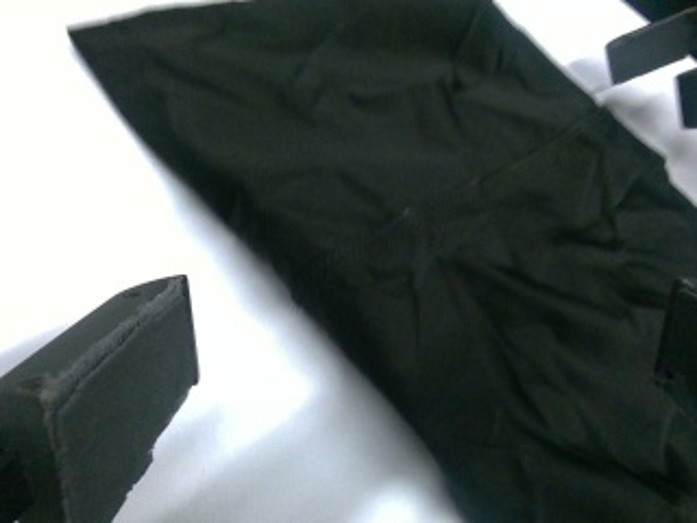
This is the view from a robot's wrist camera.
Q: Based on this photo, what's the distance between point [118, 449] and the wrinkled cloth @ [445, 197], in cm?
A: Close to 13.0 cm.
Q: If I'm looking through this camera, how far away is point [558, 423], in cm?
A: 13.4 cm from the camera.
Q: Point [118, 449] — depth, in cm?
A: 6.7 cm from the camera.
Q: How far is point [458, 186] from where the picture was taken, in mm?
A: 172 mm, roughly.
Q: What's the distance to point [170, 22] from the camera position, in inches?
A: That's 6.7 in.
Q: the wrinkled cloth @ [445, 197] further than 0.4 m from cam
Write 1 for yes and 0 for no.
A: 0
